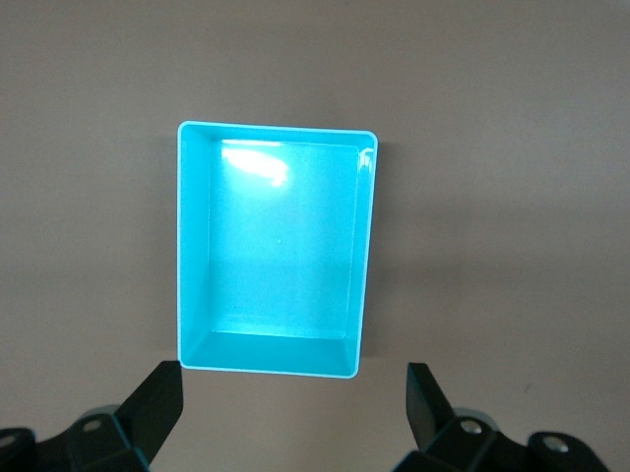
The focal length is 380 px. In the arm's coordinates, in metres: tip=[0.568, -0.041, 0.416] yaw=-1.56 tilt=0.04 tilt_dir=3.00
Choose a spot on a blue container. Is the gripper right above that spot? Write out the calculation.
Blue container: at (193, 245)
Where the gripper would land: (313, 245)
Error right in the picture ≈ -0.163 m
Error up in the picture ≈ 0.013 m
Picture right, in the arm's axes = (cos(yaw), sin(yaw)) = (cos(-1.56), sin(-1.56)) = (0.011, -1.000)
Picture up, in the arm's axes = (-sin(yaw), cos(yaw)) = (1.000, 0.011)
Move = error right × picture right + error up × picture up = -0.163 × (0.011, -1.000) + 0.013 × (1.000, 0.011) = (0.011, 0.163) m
Goal = tip + move = (0.568, -0.041) + (0.011, 0.163) = (0.579, 0.122) m
Length of the move = √(0.011² + 0.163²) = 0.163 m
Lined up (within 0.02 m)? 0.163 ≥ 0.02, so no
